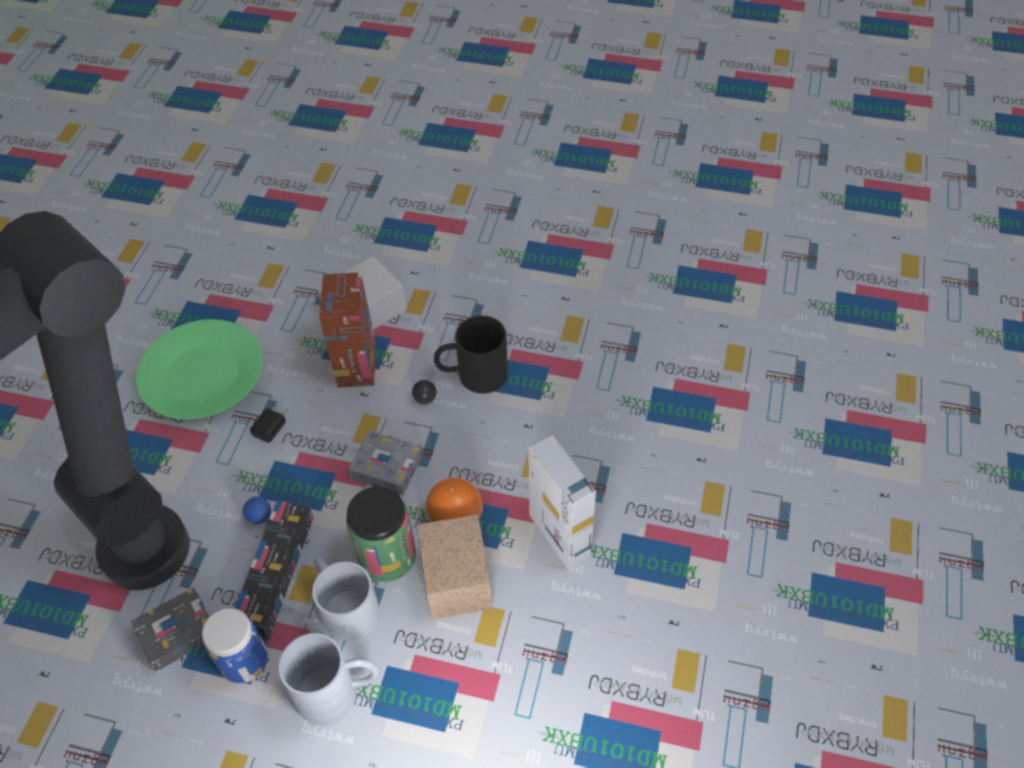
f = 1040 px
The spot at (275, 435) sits 5.2 feet from the camera.
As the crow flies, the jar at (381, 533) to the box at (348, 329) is 1.1 feet.
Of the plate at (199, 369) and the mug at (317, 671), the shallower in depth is the mug.
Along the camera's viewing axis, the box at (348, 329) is 5.0 feet out.
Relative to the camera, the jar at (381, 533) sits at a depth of 4.4 feet.
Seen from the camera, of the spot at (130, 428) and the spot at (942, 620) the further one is the spot at (130, 428).
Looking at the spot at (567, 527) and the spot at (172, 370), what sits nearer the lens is the spot at (567, 527).
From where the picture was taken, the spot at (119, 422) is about 4.1 feet away.
